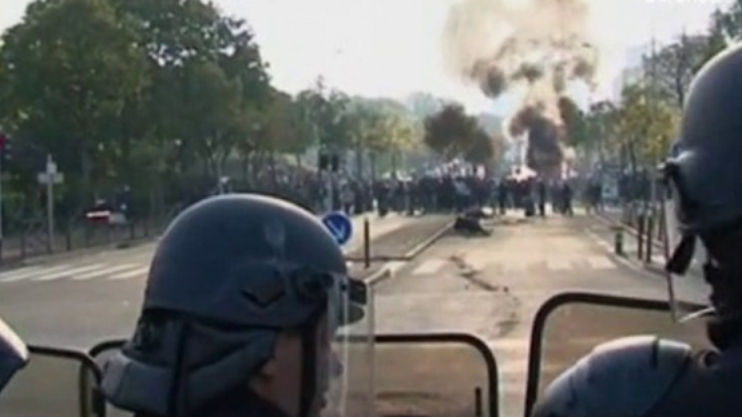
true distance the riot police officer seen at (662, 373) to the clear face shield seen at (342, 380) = 0.5 m
